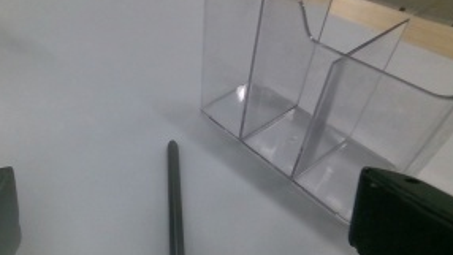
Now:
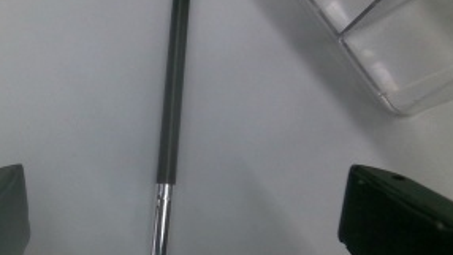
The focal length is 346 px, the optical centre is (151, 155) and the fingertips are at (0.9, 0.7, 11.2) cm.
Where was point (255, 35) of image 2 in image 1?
[232, 185]
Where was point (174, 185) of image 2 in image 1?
out of view
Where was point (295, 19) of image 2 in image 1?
[257, 173]
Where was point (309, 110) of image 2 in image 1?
[284, 231]
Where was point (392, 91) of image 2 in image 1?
[341, 210]
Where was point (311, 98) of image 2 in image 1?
[283, 223]
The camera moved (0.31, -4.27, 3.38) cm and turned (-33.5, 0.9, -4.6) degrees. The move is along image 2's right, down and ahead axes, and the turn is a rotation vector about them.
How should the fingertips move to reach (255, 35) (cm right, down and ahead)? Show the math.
Same point in image 1: (232, 185)
Lens distortion: small
Corrected for the turn = (232, 185) rotated by (33.5, -0.9, 4.6) degrees = (242, -25)
Parallax in y = -25 - 35 = -60 px
Pixels from centre = -25 - 155 = -180 px
Depth = (focal length × move down - pixels from centre × move ahead) / parallax = (346 × (-4.27) - (-180) × 3.38) / (-60) = (-1477.42 - (-608.4)) / (-60) = -869.02 / (-60) = 14.5 cm
Right of the camera = (x - centre x) × depth / focal length = (255 - 151) × 14.5 / 346 = 4.4 cm
Down from the camera = (y - centre y) × depth / focal length = (35 - 155) × 14.5 / 346 = -5.0 cm
Offset = (right, down, depth) - fingertips = (4.4, -5.0, 14.5) - (0.9, 0.7, 11.2) = (3.5, -5.7, 3.3) cm
Would the fingertips close on that exact spot? no
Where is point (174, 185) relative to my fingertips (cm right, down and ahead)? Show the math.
Same point in image 1: out of view, so can't triangulate
Estimated depth ≈ 13.6 cm
Right of the camera = (x - centre x) × depth / focal length = (174 - 151) × 13.6 / 346 = 0.9 cm
Down from the camera = (y - centre y) × depth / focal length = (185 - 155) × 13.6 / 346 = 1.2 cm
Offset = (right, down, depth) - fingertips = (0.9, 1.2, 13.6) - (0.9, 0.7, 11.2) = (0.0, 0.5, 2.4) cm
Would the fingertips close on that exact spot? no
